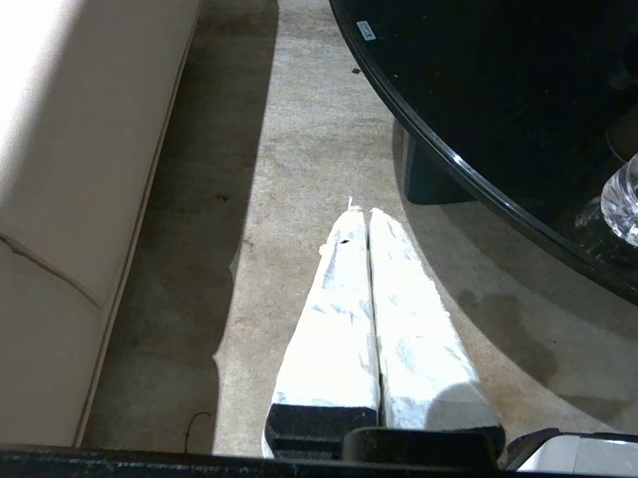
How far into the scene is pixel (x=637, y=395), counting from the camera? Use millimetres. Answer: about 663 millimetres
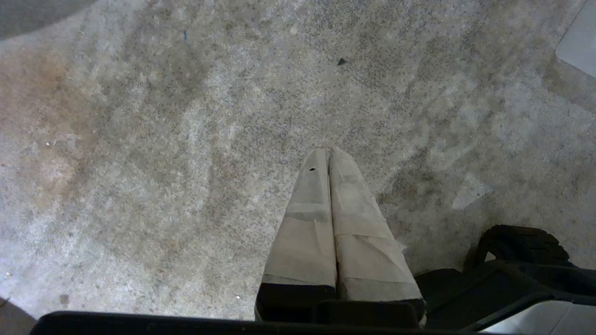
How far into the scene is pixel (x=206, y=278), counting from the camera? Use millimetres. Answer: about 559 millimetres
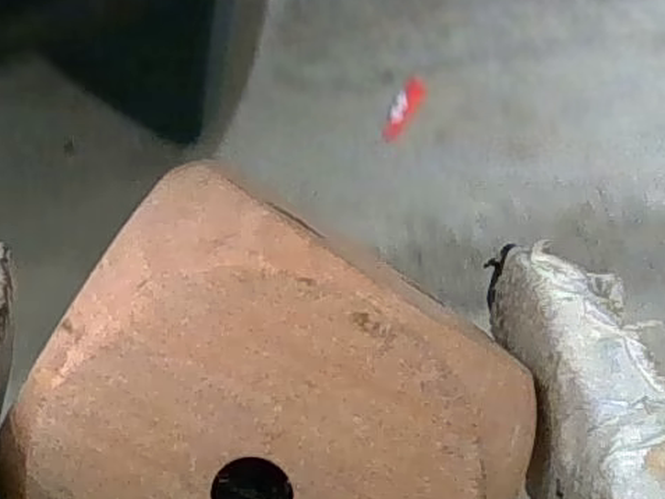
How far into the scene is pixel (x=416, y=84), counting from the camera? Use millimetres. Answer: about 833 millimetres
